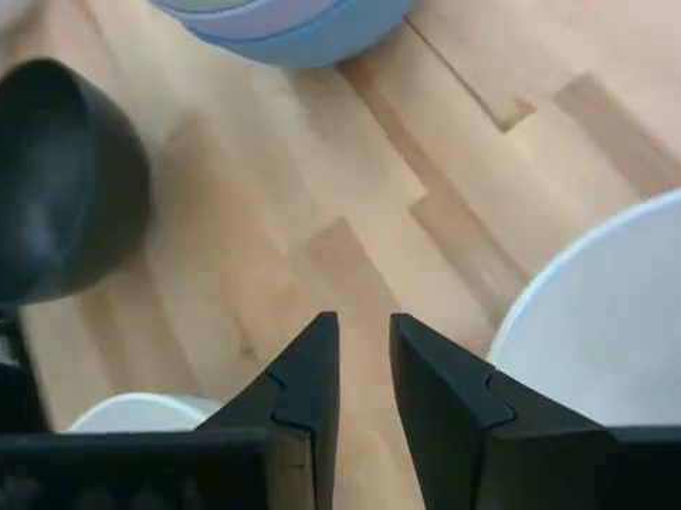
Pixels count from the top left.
Comparing how far the spot at (382, 177) and the spot at (17, 240) are from the camera, the farther is the spot at (17, 240).
From the viewpoint of this photo, the spot at (258, 386) is 69 millimeters away.
Of the spot at (283, 196) and the spot at (280, 24), the one in front from the camera's view is the spot at (280, 24).
The range from the camera to the spot at (616, 374) is 172 millimeters.
Relative to the camera, the spot at (500, 157) sits at a depth of 216 millimeters.
Measured in 3D, the distance from the spot at (283, 196) to the spot at (280, 24) is 102 millimeters.
